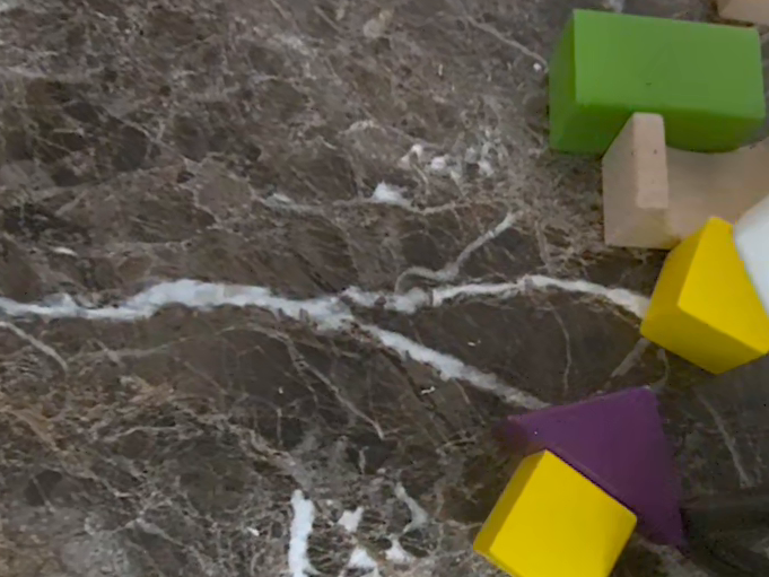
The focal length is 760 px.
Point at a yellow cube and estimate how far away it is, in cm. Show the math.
Location: (555, 532)
Opposite edges: (502, 496), (611, 569)
Size in pixels = sqrt((611 - 502)^2 + (569 - 496)^2) = 131 px
Actual size: about 3.4 cm
Distance = focal length * actual size / size in pixels = 760 * 3.4 / 131 = 19.7 cm
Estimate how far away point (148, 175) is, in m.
0.23
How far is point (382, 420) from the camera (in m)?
0.22
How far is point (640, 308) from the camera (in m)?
0.24
